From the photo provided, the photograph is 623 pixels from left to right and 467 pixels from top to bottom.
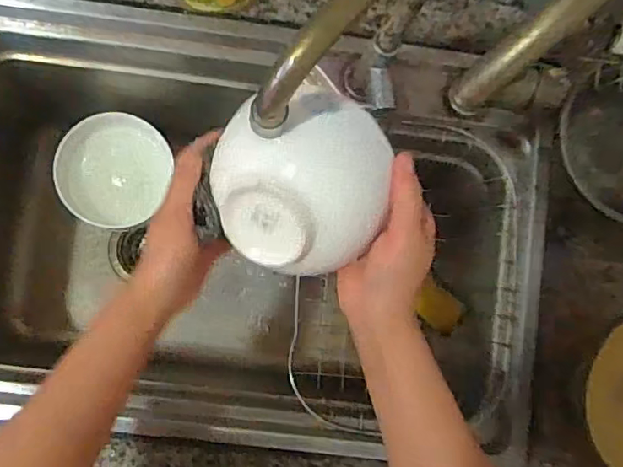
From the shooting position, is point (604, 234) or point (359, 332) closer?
point (359, 332)

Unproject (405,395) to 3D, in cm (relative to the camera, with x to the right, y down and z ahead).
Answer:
(6.4, 11.5, 37.0)

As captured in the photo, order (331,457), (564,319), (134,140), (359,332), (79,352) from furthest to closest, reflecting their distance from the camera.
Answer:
1. (134,140)
2. (564,319)
3. (331,457)
4. (359,332)
5. (79,352)

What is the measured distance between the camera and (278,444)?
52.5 cm

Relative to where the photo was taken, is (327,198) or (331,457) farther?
(331,457)

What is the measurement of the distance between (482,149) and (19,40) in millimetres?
531

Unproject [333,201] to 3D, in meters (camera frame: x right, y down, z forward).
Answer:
(0.013, -0.021, 0.370)

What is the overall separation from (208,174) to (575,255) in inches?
17.07

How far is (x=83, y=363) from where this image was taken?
343 millimetres

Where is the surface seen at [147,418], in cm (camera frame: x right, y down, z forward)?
(-16.9, 19.1, 50.7)

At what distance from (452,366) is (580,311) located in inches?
5.90

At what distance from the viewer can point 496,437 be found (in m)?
0.57

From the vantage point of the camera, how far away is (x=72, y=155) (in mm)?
681

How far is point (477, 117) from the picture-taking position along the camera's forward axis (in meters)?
0.62

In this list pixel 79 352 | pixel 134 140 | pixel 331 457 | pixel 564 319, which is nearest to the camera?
pixel 79 352

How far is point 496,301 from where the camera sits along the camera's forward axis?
24.23 inches

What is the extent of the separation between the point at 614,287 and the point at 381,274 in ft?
1.26

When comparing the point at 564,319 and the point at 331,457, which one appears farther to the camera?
the point at 564,319

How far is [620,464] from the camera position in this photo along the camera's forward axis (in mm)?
515

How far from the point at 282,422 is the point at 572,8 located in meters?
0.42

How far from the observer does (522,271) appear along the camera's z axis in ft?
1.99

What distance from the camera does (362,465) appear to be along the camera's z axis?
0.54 m

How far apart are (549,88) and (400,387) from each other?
0.36 metres
